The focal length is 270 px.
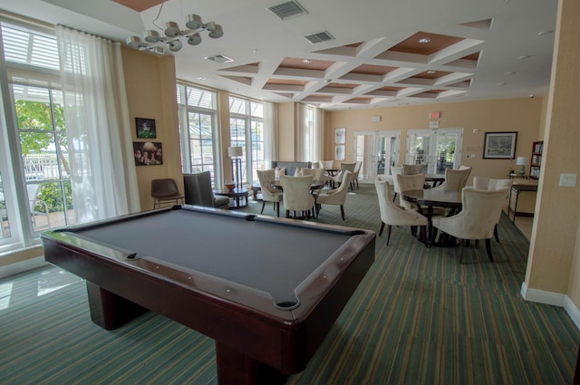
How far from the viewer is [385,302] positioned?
2.67m

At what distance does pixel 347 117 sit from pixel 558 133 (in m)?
9.67

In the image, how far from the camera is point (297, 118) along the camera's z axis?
9.70m

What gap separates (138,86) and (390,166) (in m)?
9.29

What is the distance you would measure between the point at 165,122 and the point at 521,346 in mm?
5502

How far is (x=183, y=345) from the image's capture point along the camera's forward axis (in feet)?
7.00

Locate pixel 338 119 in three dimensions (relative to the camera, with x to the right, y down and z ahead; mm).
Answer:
(2110, -3194, 11859)

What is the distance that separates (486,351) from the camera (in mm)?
2021

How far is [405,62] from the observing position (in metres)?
5.16

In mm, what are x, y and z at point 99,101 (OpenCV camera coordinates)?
(-2769, -1328, 3955)

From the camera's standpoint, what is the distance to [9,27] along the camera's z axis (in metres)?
3.33

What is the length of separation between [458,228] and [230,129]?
6312 millimetres

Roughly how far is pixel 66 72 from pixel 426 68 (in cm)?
615

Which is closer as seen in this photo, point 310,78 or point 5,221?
point 5,221

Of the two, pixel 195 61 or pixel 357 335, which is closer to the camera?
pixel 357 335

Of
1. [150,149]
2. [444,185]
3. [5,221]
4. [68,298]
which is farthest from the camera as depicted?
[444,185]

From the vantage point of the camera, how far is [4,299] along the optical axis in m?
2.78

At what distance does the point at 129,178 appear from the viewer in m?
4.43

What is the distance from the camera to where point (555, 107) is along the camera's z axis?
239 cm

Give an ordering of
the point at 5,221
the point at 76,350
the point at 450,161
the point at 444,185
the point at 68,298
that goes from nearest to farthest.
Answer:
the point at 76,350
the point at 68,298
the point at 5,221
the point at 444,185
the point at 450,161

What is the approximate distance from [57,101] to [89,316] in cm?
308

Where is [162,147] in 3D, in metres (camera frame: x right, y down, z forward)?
(-2.32, -0.82, 4.96)

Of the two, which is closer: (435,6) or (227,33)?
(435,6)
